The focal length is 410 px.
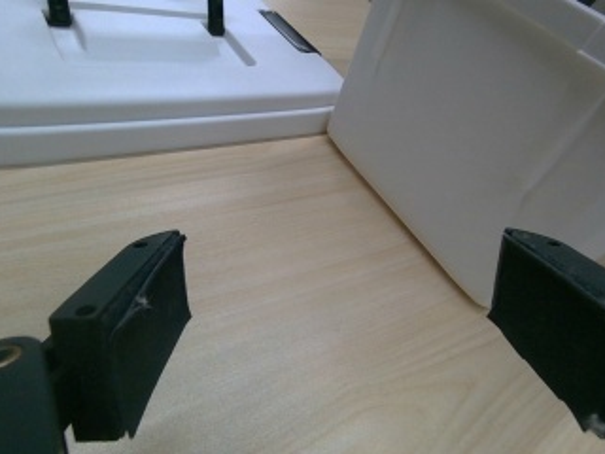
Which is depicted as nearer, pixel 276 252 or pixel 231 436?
pixel 231 436

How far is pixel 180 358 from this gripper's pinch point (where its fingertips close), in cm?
8.6

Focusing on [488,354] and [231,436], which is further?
[488,354]

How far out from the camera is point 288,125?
27.3cm

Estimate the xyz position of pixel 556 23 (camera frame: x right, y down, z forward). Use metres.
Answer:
(0.101, -0.081, 0.162)

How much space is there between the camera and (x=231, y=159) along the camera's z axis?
24.8cm

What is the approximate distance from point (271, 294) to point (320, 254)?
40 millimetres

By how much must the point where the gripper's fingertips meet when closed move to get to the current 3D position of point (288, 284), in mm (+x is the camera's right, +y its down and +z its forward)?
(-16, 21, 87)

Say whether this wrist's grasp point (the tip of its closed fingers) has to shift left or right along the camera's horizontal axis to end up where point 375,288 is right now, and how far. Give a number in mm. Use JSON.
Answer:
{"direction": "right", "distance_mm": 29}

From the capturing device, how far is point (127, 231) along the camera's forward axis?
19.2cm

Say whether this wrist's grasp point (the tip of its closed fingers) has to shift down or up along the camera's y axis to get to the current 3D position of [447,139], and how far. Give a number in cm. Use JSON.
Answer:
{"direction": "up", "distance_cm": 5.3}

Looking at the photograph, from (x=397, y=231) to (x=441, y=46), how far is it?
10.5 centimetres

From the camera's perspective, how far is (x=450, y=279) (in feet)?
0.777

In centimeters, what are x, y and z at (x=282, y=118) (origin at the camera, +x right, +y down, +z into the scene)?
(-1.3, -7.0, 26.6)

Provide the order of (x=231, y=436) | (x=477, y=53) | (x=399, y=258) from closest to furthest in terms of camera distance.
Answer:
1. (x=231, y=436)
2. (x=477, y=53)
3. (x=399, y=258)

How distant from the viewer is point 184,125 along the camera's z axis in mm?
232

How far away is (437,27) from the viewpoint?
0.201 metres

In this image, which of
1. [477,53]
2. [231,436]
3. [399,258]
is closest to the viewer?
[231,436]

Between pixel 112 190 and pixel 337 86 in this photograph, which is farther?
pixel 337 86

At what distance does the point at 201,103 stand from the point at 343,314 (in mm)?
140

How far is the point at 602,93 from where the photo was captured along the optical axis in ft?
0.511

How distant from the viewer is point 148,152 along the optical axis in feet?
0.756

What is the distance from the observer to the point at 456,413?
0.181 metres

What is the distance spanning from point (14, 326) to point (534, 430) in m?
0.222

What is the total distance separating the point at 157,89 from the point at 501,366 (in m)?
0.229

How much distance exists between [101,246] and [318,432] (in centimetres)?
12.2

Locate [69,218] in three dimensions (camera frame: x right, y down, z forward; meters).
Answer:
(-0.107, -0.004, 0.187)
